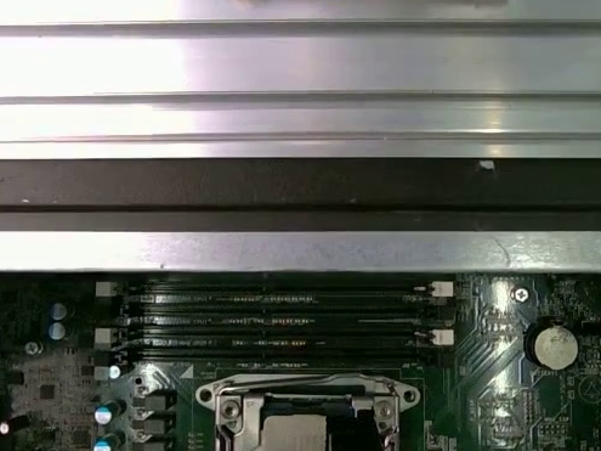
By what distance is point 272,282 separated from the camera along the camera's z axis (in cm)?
22.1

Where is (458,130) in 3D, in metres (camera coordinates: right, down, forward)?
(0.085, -0.051, 0.257)

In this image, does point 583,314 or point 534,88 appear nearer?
point 583,314

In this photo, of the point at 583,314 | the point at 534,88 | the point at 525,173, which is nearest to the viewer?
the point at 525,173

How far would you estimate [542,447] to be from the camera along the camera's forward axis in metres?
0.210

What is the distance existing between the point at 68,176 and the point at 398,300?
0.167 metres

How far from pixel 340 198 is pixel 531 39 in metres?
0.236

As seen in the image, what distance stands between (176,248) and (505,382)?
19.0 centimetres

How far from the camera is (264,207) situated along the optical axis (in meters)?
0.078

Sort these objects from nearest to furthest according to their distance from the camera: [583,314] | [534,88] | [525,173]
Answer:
[525,173] → [583,314] → [534,88]

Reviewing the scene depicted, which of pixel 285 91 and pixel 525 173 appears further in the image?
pixel 285 91

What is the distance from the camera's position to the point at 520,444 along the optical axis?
0.211 m

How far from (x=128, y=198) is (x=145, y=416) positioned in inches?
6.88

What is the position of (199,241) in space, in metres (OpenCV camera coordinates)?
(-0.016, 0.003, 0.078)

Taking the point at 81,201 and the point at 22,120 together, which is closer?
the point at 81,201

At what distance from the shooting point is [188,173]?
79 millimetres

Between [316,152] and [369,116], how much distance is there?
0.114 ft

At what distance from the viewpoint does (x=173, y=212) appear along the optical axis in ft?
0.259

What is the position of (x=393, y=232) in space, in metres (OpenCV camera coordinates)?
(0.015, 0.001, 0.076)

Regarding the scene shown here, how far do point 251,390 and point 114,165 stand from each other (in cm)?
16.3

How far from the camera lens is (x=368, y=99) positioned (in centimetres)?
26.0

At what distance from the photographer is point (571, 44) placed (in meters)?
0.255

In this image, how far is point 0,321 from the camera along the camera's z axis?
231 millimetres
